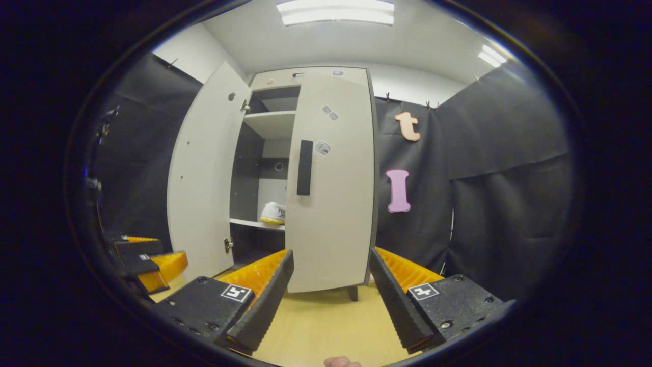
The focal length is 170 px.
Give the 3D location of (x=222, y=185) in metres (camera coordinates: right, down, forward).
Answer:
(-0.346, -0.006, 0.462)

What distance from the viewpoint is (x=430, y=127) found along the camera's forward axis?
3.504 feet

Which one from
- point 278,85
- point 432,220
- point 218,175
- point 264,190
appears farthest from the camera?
point 432,220

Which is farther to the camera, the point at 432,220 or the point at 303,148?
the point at 432,220

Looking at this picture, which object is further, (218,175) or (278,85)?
(278,85)

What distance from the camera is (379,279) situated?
0.365 feet

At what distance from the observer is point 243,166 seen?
0.605m

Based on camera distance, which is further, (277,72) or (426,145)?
(426,145)

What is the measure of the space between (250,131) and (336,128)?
16.15 inches

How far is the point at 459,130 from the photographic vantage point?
2.687 feet

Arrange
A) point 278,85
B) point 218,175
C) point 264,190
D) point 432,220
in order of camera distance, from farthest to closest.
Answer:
point 432,220, point 264,190, point 278,85, point 218,175

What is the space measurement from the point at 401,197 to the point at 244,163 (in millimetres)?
924

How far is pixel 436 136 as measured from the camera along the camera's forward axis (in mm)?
1042

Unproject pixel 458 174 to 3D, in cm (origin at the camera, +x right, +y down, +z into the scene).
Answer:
(92.6, -10.6, 86.7)

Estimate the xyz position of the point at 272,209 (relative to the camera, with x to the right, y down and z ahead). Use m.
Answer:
(-0.163, 0.074, 0.463)

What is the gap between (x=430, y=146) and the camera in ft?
3.407

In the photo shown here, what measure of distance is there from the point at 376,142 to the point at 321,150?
17.9 cm

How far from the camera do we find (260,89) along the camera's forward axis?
0.563 metres

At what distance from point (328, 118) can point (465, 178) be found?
100.3cm

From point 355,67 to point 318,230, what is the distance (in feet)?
2.625

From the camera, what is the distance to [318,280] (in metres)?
0.425

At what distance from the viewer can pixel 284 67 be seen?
0.589 m

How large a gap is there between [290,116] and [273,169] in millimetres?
317
